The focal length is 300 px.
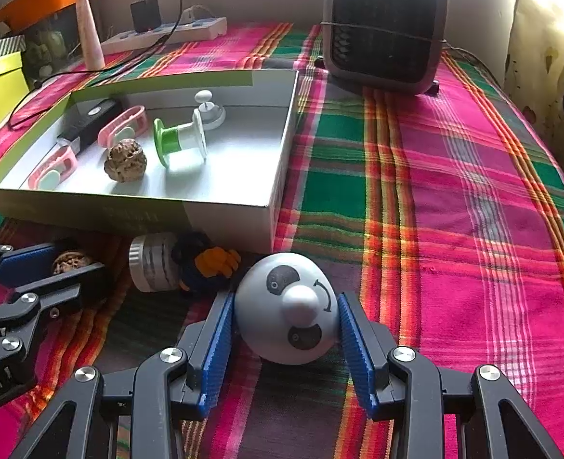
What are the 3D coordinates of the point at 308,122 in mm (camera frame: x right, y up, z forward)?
(20, 83, 220)

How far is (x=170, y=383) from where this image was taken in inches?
2.73

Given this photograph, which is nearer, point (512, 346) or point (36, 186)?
point (512, 346)

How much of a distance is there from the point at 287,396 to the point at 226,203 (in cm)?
8.2

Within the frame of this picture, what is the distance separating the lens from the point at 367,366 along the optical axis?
0.07 metres

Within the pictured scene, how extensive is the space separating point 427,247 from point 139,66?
41.9cm

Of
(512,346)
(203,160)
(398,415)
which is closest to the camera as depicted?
(398,415)

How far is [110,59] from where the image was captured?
0.40 metres

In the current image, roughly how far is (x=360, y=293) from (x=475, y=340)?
64 mm

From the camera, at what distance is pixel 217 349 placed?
0.281 ft

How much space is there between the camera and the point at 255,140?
20.3 centimetres

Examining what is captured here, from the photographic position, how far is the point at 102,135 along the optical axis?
200 mm

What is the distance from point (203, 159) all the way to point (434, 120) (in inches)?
7.88

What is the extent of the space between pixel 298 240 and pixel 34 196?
0.535ft

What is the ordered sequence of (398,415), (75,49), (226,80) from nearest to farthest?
(398,415) < (226,80) < (75,49)

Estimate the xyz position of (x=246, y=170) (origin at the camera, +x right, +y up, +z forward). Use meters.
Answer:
(-0.022, 0.037, 0.183)

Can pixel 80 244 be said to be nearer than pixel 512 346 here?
No

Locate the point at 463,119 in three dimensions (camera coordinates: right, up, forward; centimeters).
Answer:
(17.7, 10.6, 23.5)

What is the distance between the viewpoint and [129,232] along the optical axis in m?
0.15

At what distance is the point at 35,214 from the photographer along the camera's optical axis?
15.1 cm

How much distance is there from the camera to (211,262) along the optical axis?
0.405 ft

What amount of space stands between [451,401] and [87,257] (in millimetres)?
161

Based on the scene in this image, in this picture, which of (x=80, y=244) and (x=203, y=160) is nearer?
(x=80, y=244)
